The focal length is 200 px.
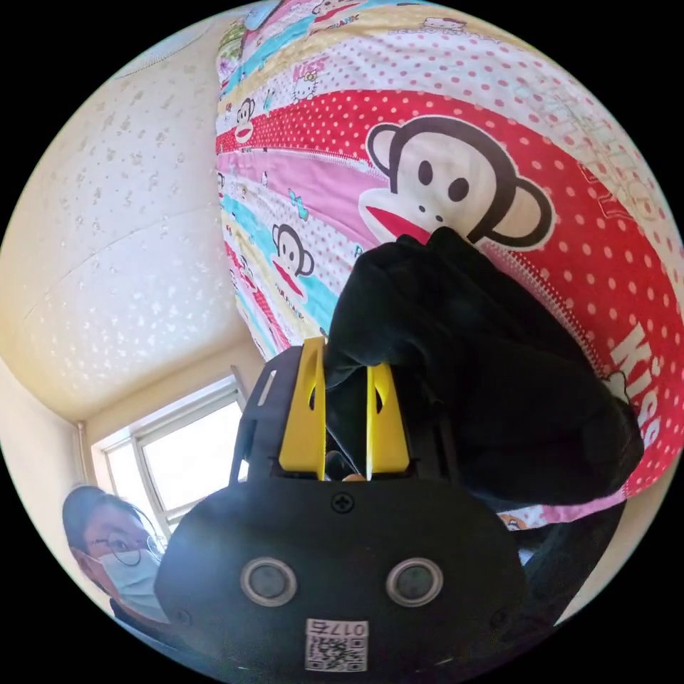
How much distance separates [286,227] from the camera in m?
0.381

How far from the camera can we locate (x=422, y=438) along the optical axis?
2.61 inches

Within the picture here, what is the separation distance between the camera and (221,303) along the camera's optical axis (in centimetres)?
141.7

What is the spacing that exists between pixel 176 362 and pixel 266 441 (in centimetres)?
209.1

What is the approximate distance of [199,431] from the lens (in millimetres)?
1528

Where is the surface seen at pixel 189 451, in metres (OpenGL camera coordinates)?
(-1.434, -0.959, -1.396)

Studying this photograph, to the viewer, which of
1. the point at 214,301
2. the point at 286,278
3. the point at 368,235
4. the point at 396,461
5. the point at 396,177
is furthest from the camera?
the point at 214,301

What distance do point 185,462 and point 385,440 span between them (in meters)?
2.190

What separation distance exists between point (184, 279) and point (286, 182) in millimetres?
1229

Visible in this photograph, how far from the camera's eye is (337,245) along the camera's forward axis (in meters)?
0.289

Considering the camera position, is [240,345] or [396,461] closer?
[396,461]

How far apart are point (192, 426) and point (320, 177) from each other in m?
2.181

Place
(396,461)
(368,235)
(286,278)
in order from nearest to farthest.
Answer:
(396,461) → (368,235) → (286,278)

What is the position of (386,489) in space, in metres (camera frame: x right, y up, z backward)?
(0.012, -0.039, -0.047)

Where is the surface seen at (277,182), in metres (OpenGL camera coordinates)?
(-0.143, 0.366, -0.334)

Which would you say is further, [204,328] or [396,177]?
[204,328]

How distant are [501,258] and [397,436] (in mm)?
163

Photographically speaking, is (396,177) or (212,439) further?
(212,439)

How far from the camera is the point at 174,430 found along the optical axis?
1436 mm

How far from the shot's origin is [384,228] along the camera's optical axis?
208 millimetres

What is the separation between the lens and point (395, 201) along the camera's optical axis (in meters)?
0.178

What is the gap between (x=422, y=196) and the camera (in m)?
0.151

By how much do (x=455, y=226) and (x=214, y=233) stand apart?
137.4cm
